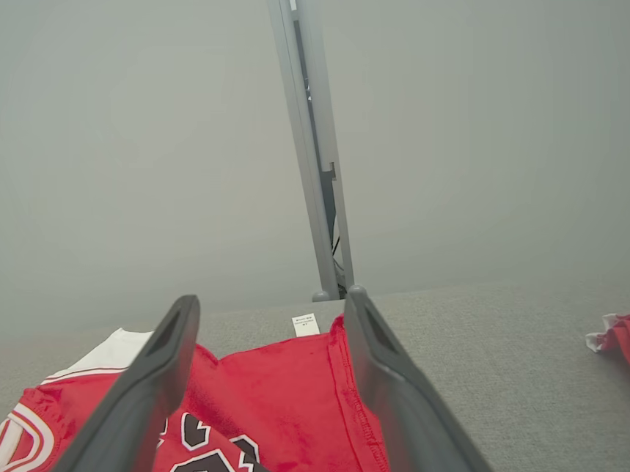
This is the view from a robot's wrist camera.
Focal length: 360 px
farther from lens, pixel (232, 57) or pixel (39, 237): pixel (39, 237)
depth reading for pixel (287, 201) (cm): 71.0
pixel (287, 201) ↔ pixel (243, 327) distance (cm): 33.2
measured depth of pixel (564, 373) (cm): 29.0
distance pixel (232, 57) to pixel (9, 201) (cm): 56.0
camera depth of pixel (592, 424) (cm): 24.2
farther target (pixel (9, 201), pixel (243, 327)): pixel (9, 201)
